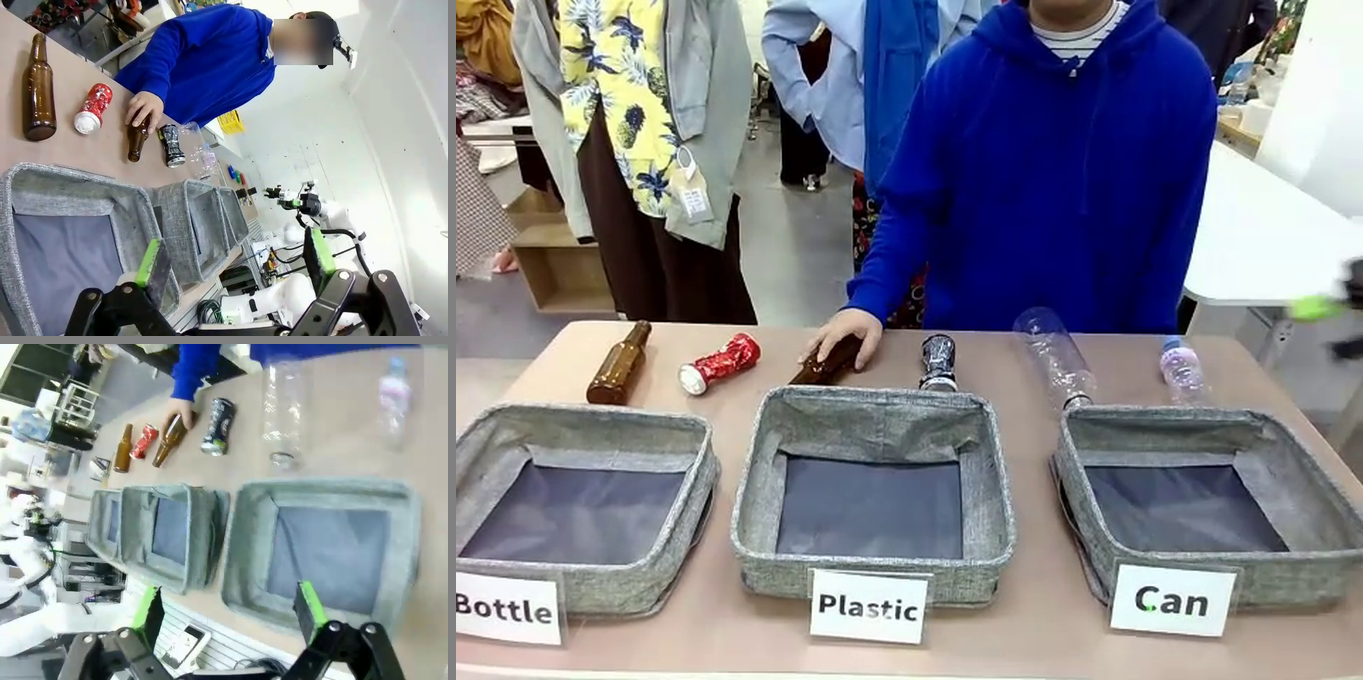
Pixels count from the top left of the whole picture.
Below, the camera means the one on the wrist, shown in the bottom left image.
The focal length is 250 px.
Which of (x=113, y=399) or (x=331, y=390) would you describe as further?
(x=113, y=399)

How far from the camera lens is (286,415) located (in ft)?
1.480

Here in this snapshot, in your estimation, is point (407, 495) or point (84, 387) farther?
point (84, 387)

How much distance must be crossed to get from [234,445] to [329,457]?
0.228m

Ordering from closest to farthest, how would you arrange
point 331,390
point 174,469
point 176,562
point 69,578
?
point 331,390 → point 176,562 → point 174,469 → point 69,578

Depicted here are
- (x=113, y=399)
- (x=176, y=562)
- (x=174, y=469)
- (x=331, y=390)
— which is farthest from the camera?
(x=113, y=399)

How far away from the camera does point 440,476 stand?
27.4 centimetres

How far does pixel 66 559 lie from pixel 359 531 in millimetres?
2281

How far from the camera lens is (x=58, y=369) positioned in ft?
12.954

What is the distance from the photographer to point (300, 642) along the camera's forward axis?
387 mm

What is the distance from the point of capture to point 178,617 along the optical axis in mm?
801

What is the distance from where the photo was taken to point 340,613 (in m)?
0.347

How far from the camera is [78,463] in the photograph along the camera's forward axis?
416.6 cm

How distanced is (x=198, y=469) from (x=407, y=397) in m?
0.494

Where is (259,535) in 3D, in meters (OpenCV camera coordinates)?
(0.066, 0.034, 0.464)

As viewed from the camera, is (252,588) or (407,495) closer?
(407,495)

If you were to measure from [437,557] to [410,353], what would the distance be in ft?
1.213

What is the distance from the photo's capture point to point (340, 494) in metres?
0.375

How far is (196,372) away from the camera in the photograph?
0.583 m

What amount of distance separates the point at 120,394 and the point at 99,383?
5.994ft

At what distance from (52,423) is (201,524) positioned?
4.166 metres

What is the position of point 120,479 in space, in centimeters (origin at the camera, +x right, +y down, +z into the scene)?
(-41.6, -15.0, 93.9)

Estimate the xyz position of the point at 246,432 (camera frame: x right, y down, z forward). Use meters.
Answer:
(0.048, -0.185, 0.541)
